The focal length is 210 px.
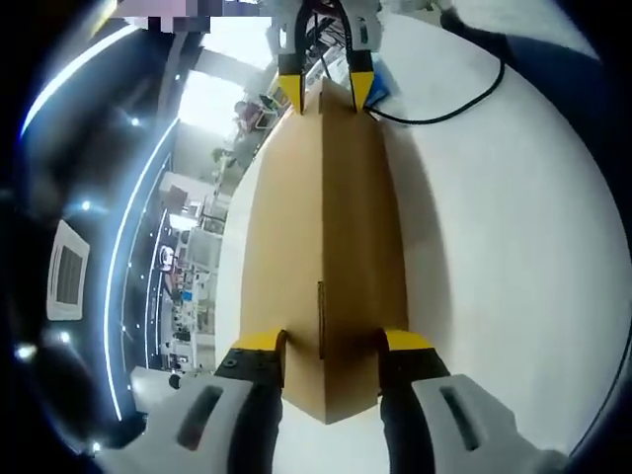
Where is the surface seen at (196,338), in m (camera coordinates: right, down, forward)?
(-2.014, 1.497, 2.435)

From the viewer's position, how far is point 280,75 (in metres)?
0.153

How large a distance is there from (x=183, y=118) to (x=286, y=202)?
5812 millimetres

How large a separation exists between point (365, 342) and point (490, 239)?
11.5 cm

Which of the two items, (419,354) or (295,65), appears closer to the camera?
(419,354)

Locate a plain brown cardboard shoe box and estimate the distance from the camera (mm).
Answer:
(326, 217), 124 mm

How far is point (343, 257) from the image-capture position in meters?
0.123

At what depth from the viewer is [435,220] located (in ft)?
0.528

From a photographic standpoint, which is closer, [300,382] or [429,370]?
[429,370]

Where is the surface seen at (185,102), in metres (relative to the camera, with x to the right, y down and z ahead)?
(-3.432, -3.298, 3.255)

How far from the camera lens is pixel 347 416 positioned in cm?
9.2

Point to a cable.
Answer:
(449, 116)

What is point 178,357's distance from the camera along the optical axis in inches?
143.10

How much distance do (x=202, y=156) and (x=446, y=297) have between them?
19.660 feet

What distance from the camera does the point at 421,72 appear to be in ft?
0.629

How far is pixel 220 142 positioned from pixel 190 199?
217.0 cm

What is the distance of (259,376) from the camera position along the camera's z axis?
67 millimetres

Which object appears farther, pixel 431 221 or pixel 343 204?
pixel 431 221

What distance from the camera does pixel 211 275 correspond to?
216.7cm
